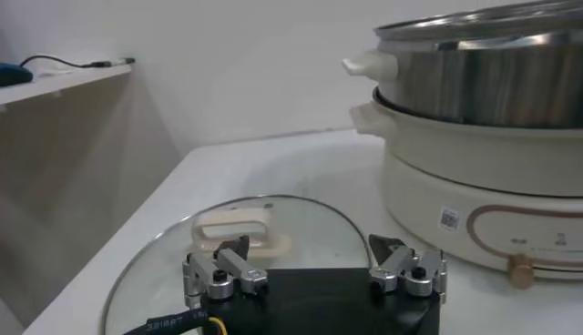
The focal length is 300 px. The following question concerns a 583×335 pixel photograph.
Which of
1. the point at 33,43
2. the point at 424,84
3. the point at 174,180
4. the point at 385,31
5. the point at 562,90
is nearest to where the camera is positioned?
the point at 562,90

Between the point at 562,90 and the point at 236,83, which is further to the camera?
the point at 236,83

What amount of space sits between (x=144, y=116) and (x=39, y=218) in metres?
0.482

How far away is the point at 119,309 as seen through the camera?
1.005ft

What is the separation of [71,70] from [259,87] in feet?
1.191

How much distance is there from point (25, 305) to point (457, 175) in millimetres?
1385

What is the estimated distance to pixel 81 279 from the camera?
1.182 feet

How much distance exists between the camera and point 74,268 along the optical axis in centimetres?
93.8

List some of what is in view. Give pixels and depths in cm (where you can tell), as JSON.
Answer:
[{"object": "glass lid", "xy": [310, 228]}, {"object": "steamer", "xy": [483, 137], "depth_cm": 23.2}]

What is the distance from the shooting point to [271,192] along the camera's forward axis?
0.484 m

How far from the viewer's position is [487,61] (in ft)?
0.685

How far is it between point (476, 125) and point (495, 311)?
0.511 ft

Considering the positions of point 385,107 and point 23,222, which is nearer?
point 385,107

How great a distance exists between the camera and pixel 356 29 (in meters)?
0.608

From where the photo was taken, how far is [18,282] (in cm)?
97.8

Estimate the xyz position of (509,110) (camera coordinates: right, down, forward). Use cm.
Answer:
(15.5, -4.4, 21.2)

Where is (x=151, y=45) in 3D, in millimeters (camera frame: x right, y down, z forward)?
(-300, -272, 639)

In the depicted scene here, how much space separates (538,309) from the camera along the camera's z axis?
24.4 cm
